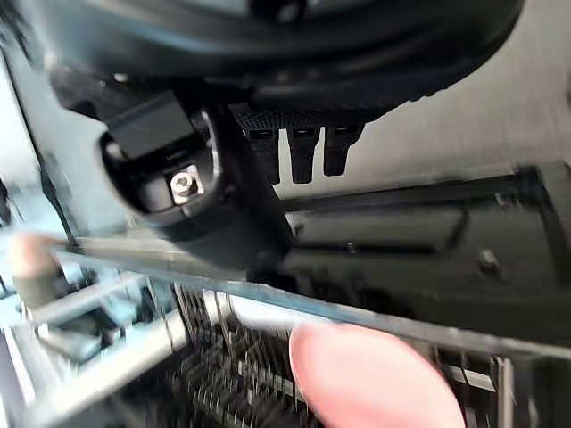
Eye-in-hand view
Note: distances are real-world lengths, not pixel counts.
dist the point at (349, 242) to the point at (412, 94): 7 centimeters
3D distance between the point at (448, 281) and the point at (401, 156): 16 centimeters
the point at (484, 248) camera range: 10 centimeters
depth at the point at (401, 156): 22 centimeters
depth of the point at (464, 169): 19 centimeters
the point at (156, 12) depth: 4 centimeters
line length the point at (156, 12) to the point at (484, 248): 12 centimeters
